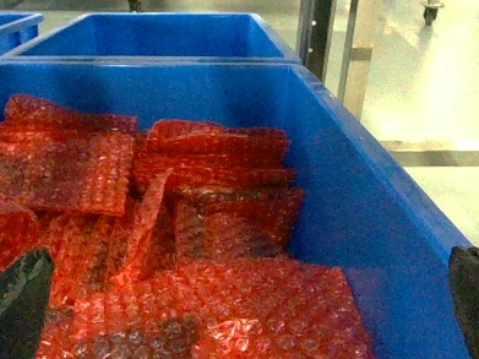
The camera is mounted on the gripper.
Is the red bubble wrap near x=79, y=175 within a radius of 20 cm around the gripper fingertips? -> No
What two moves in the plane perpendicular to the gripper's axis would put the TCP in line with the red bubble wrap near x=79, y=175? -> Left 12.1 cm, then down 15.8 cm
